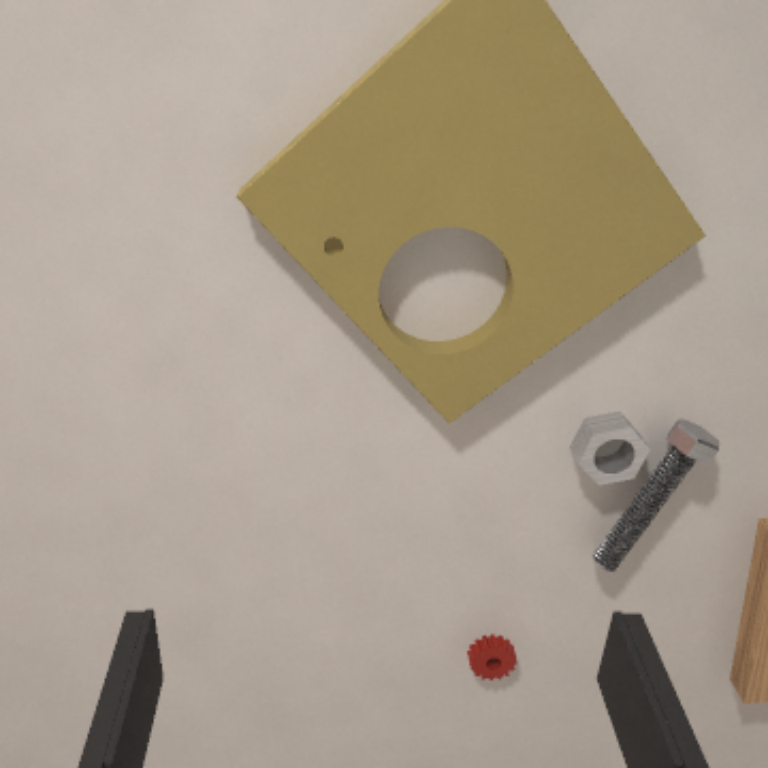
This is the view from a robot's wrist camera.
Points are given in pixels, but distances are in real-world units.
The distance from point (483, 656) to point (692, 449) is 143 millimetres.
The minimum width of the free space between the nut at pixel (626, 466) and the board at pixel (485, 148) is 42 millimetres.
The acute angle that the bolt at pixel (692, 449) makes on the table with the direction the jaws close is 67°.
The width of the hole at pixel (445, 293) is 50 millimetres.
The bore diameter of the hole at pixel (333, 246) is 7 millimetres.
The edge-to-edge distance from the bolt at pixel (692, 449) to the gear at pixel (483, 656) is 64 millimetres.
